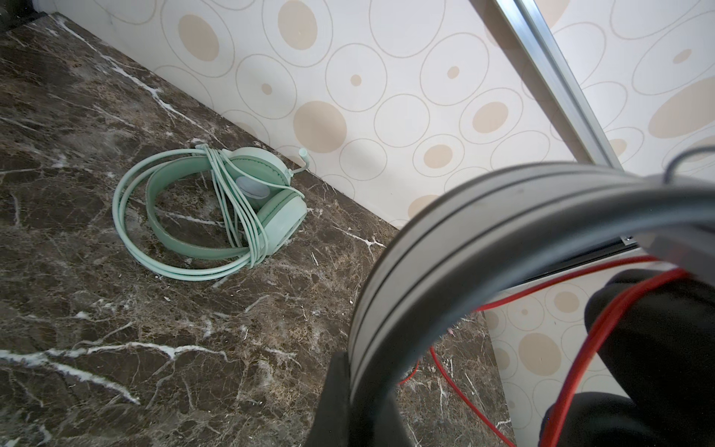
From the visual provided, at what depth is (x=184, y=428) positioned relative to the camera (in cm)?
26.3

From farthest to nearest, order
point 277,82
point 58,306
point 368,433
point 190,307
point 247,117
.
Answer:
point 247,117
point 277,82
point 190,307
point 58,306
point 368,433

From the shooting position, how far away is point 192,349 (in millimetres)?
295

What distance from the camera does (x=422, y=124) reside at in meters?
0.474

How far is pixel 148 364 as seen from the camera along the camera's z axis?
267 mm

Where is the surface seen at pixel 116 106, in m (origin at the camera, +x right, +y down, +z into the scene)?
(-0.340, -0.157, 0.358)

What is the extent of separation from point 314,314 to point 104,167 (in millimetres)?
341

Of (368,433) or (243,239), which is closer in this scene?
(368,433)

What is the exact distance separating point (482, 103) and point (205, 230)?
1.608 ft

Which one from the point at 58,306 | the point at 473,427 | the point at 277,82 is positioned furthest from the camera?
the point at 473,427

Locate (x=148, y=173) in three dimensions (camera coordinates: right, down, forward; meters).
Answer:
(-0.278, -0.063, 0.337)

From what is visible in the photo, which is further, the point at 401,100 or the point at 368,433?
the point at 401,100

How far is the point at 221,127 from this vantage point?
0.460 meters

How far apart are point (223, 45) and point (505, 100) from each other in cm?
47.0

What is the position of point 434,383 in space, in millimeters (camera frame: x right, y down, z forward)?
(169, 315, 527)

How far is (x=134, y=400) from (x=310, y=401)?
0.201 m

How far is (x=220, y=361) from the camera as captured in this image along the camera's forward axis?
0.308 m

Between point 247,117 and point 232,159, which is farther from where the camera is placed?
point 247,117

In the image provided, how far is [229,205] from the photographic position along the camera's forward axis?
403mm

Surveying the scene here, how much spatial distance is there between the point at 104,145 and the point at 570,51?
0.662 meters

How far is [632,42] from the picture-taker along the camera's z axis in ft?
1.160

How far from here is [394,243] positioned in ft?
0.259

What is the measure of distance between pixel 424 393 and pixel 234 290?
41.0 cm
